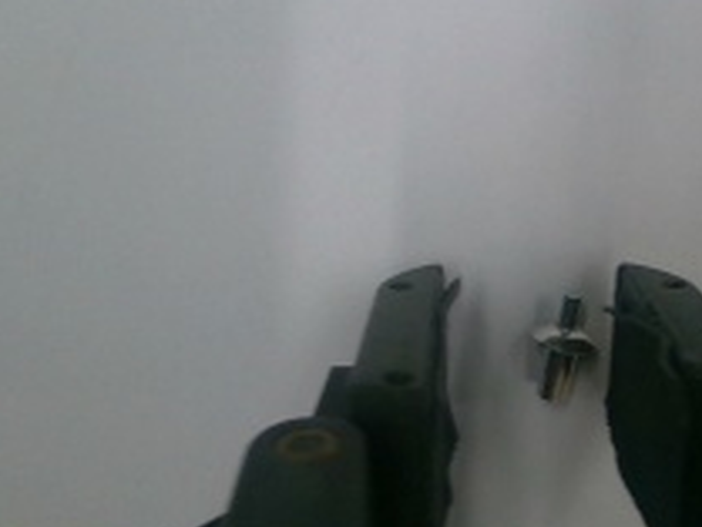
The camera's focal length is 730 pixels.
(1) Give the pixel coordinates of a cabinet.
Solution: Not in this picture.
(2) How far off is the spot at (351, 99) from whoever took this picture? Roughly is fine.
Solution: 110 millimetres.
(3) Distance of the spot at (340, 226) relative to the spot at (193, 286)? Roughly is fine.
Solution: 25 millimetres.
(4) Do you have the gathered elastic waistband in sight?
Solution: Nope.
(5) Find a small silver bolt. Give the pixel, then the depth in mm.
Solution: (562, 347), 105 millimetres
